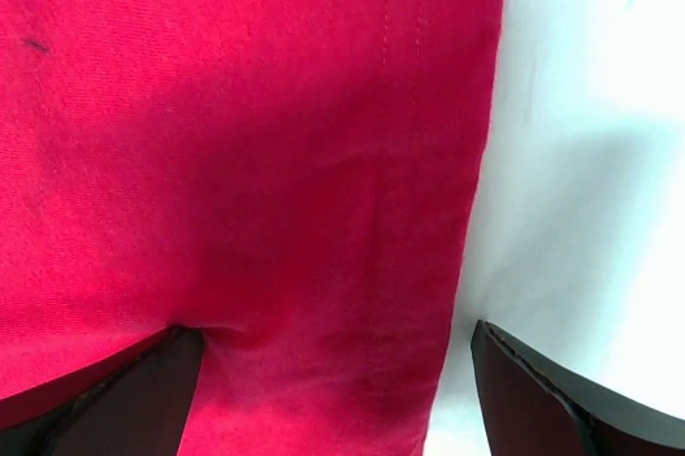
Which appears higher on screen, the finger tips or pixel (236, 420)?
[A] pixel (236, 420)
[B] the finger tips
B
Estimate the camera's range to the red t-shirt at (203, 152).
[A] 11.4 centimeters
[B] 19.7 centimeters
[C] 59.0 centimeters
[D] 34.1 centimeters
A
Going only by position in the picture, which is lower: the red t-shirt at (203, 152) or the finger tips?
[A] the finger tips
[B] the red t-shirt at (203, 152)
A
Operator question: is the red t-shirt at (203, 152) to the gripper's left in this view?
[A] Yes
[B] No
A
